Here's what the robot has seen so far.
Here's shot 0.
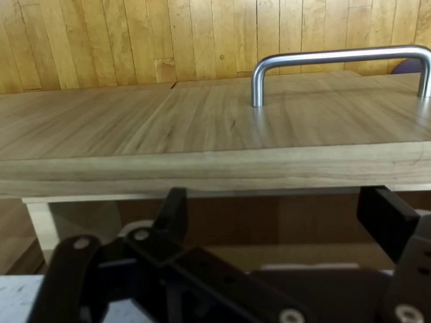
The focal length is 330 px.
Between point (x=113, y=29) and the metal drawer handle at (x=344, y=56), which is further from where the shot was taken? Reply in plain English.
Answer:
point (x=113, y=29)
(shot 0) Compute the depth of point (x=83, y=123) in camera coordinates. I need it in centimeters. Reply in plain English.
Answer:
Its depth is about 20.1 centimeters.
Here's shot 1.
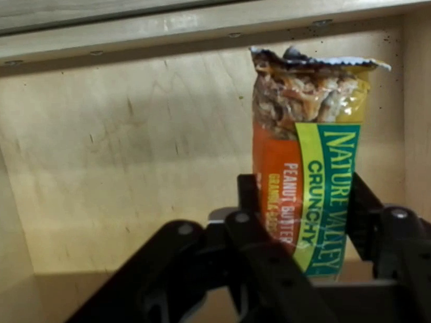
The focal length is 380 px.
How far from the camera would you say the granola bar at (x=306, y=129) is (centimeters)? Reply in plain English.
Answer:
I'd estimate 13.3 centimeters.
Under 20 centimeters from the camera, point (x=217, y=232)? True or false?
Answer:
true
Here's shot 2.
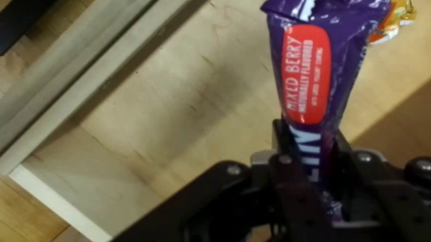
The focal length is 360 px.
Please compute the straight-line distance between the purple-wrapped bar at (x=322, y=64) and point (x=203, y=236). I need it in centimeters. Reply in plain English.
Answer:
Estimated: 6.7 centimeters.
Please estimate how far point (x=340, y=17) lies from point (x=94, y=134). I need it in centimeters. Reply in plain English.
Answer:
That's roughly 28.0 centimeters.
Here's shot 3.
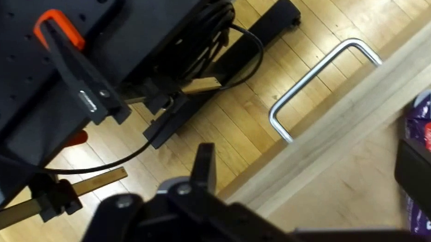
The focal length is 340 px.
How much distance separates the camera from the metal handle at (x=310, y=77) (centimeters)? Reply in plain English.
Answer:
It's about 29.6 centimeters away.
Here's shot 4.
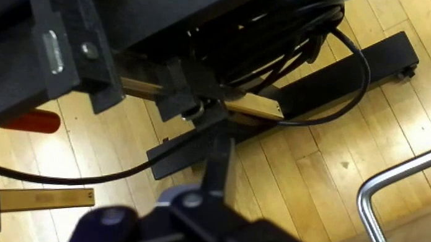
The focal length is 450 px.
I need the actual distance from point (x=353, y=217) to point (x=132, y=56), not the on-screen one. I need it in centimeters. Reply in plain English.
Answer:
Estimated: 79.8 centimeters.
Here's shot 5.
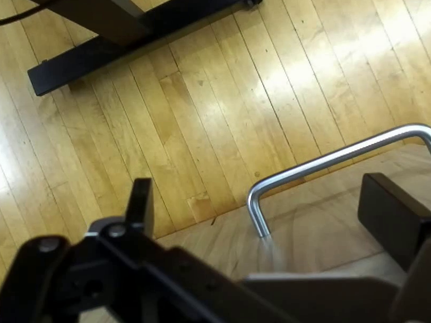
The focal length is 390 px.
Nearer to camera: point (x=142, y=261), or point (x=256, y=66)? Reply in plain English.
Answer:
The nearer one is point (x=142, y=261).
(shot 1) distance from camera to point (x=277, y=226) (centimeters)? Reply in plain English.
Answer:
It's 14.7 centimeters away.
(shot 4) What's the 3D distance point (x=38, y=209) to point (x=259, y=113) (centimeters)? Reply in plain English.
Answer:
Just about 20.6 centimeters.
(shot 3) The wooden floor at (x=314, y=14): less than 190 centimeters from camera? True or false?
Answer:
true
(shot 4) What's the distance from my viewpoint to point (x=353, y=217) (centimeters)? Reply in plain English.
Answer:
Approximately 92.2 centimeters.
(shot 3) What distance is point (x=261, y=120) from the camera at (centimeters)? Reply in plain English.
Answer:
I'd estimate 106.2 centimeters.
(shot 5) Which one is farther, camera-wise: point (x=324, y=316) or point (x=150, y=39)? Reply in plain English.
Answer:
Point (x=150, y=39) is the farther one.
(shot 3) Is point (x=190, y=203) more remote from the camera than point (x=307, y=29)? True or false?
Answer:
false
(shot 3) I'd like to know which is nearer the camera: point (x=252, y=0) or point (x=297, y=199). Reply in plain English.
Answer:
Looks like point (x=297, y=199).
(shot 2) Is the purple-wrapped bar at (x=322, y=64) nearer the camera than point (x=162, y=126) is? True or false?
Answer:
true
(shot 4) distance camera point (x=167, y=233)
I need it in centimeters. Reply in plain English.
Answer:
It's 11.2 centimeters away.
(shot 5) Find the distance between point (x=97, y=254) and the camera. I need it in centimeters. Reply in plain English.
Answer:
Roughly 10.8 centimeters from the viewpoint.
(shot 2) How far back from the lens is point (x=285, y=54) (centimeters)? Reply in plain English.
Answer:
About 12.3 centimeters from the camera.
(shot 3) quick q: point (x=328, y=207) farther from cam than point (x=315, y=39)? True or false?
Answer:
false
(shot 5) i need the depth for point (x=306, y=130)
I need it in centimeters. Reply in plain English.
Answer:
The camera is 94.1 centimeters from point (x=306, y=130).
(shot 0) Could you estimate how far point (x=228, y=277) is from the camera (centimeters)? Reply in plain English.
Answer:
It's 8.3 centimeters away.
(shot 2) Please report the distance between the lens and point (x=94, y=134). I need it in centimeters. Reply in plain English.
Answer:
Estimated at 34.4 centimeters.
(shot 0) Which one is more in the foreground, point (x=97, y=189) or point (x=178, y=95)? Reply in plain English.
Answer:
Point (x=97, y=189) is in front.
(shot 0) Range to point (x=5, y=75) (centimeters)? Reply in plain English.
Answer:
I'd estimate 95.4 centimeters.
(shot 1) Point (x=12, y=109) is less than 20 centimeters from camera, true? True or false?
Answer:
false
